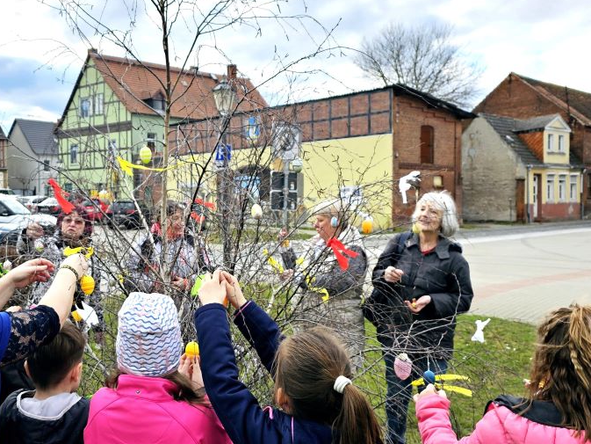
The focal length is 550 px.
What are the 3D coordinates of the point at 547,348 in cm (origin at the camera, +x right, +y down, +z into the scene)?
(75, 38, 175)

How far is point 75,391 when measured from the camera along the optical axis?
85.1 inches

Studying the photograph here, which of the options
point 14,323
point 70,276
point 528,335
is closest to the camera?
point 14,323

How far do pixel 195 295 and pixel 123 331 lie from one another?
15.4 inches

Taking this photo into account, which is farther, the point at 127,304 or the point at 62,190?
the point at 62,190

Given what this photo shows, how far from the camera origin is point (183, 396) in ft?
5.36

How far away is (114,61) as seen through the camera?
87.6 inches

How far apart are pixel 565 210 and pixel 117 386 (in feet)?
119

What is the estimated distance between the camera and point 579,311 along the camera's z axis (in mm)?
1725

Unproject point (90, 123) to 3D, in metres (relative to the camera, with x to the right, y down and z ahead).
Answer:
(-0.90, -0.43, 2.34)

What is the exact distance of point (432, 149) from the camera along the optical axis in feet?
84.1

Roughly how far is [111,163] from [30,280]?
607 millimetres

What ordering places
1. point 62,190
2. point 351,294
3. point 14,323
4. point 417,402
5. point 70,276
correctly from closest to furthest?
point 14,323
point 70,276
point 417,402
point 62,190
point 351,294

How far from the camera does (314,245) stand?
267cm

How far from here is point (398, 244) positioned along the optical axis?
3.51 metres

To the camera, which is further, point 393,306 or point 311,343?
point 393,306

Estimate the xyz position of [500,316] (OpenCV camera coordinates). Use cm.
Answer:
(286, 131, 807)

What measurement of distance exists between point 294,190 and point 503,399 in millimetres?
1544

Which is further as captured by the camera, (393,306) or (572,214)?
(572,214)

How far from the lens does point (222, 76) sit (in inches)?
91.5

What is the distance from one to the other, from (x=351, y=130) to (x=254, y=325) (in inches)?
908

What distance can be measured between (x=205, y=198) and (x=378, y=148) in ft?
68.5

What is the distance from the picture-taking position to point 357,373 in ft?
7.18
